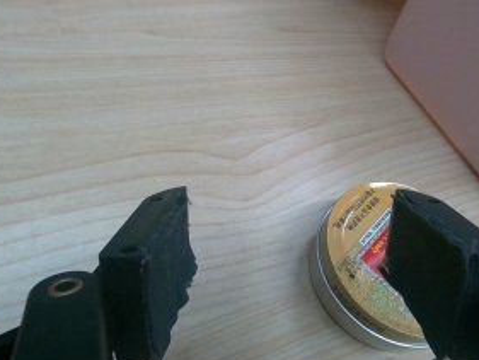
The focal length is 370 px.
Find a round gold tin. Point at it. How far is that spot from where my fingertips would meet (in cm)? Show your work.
Where the fingertips would meet: pixel (287, 229), depth ≈ 11.4 cm
Round gold tin: pixel (362, 302), depth ≈ 13.6 cm
Ahead = object depth - fingertip depth = 13.6 - 11.4 = 2.2 cm
Right of the fingertips ≈ 3.0 cm
Down from the fingertips ≈ 2.9 cm
Straight-line distance = √(ahead² + right² + down²) = √(2.2² + 3.0² + 2.9²) = 4.7 cm
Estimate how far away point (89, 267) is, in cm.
14.9
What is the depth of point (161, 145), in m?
0.19
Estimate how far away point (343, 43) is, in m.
0.27
